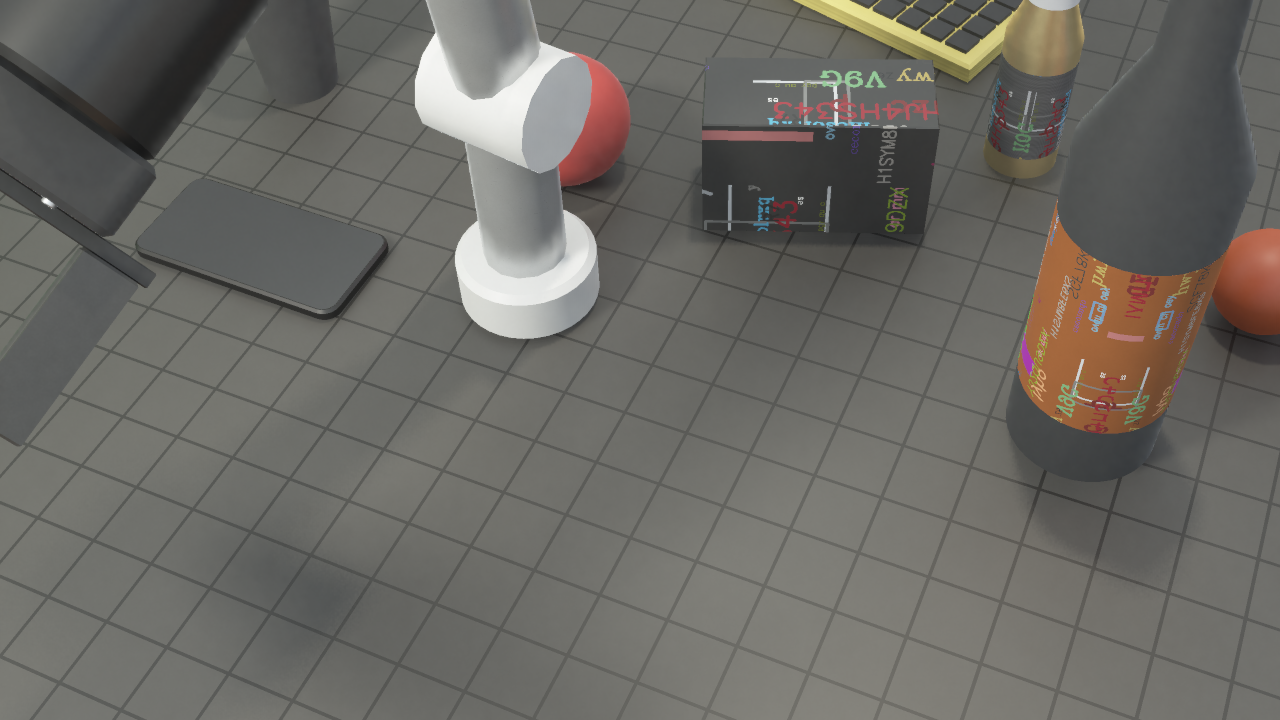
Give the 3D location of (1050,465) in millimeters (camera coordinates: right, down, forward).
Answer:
(207, 53, 742)

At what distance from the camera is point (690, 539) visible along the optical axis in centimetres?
72.8

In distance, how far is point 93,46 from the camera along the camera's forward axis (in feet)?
1.456

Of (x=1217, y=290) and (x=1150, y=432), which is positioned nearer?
(x=1150, y=432)

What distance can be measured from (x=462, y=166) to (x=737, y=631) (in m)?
0.365

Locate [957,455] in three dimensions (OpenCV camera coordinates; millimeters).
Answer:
(163, 49, 755)

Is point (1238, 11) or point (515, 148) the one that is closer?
point (1238, 11)

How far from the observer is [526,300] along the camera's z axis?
0.792 m

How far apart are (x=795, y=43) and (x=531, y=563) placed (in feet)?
1.415

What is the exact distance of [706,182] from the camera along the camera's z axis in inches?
32.98

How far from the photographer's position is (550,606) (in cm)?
70.6

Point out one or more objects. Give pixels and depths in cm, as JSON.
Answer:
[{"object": "phone", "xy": [263, 248], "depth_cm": 86.0}]

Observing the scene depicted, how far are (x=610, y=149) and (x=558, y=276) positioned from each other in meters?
0.103

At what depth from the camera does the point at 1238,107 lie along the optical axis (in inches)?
23.15

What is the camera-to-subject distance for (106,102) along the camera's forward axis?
44.9 cm

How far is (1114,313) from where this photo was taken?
0.650 metres

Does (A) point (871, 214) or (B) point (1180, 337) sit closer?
(B) point (1180, 337)

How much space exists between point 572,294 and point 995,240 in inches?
9.87
